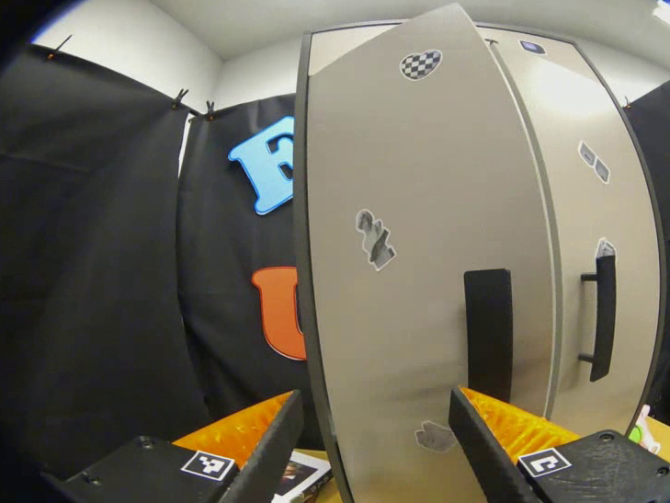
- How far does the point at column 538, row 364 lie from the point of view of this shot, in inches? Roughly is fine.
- 6 in
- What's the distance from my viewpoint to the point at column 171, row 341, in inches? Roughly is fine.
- 28 in
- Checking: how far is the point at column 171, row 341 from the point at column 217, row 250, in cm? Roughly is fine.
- 34 cm
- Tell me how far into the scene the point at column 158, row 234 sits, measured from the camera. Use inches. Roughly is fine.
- 29 in
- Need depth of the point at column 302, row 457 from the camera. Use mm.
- 588 mm
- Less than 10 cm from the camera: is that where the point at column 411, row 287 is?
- no
